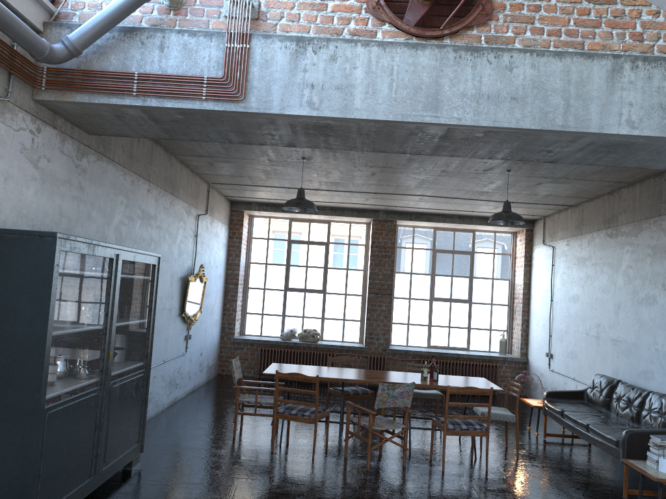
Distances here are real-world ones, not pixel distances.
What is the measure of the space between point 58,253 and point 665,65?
4.98 metres

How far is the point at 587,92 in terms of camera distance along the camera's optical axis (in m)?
4.69

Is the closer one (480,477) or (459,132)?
(459,132)

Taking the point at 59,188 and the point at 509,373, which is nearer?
the point at 59,188

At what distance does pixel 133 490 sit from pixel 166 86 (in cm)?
373

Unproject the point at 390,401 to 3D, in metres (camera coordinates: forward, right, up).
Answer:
(6.67, 0.67, -1.76)

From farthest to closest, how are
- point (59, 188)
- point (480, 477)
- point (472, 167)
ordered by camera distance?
point (472, 167) → point (480, 477) → point (59, 188)

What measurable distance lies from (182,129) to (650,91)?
4.06 m

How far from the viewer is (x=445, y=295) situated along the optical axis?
1366 cm

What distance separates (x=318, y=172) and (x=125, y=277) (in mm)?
4364

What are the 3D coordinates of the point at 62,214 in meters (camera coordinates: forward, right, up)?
(5.41, -2.54, 0.33)

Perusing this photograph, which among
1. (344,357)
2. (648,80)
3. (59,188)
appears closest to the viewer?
(648,80)

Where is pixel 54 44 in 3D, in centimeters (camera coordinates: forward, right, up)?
(456, -220, 162)

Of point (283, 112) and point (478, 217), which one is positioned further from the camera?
point (478, 217)

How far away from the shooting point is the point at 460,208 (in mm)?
11985

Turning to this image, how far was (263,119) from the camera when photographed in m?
4.91

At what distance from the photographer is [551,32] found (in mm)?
4841

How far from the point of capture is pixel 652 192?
25.9 ft

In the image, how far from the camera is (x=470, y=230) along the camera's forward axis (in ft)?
45.1

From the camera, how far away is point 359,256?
13.8 m

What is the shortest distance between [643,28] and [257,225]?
1015 cm

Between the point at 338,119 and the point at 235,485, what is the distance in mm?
3733

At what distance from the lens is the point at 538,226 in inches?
494
